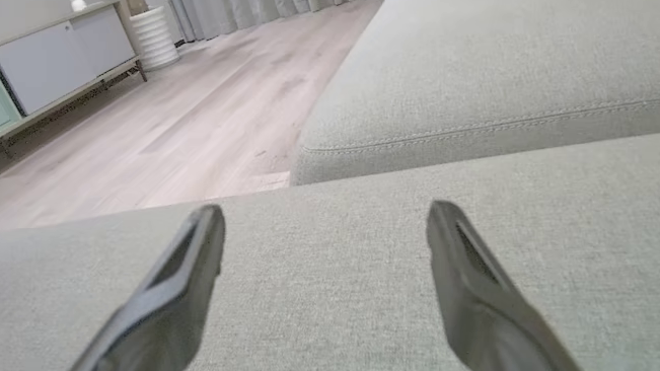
Input: Need depth of pixel (132, 9) from the camera. Give it in inches. Round it.
Output: 121
Input: Pixel (407, 318): less than 5 inches from camera?
Output: No.
Input: Has pixel (277, 13) got more than 72 inches of space between it and the camera?
Output: Yes.
Input: From the camera, how far is pixel (42, 275), in inches? Round it.
Output: 14
Input: How much is the distance from pixel (277, 13) to pixel (407, 318), in inches? Round it.
Output: 145
Input: Which is the more distant of pixel (387, 30) and pixel (67, 244)?
Output: pixel (387, 30)
Input: Pixel (42, 275) from pixel (481, 214), distance, in inches? Round it.
Output: 12
Input: In the actual world, pixel (67, 244) is how far from pixel (132, 9), in inches? Round it.
Output: 122
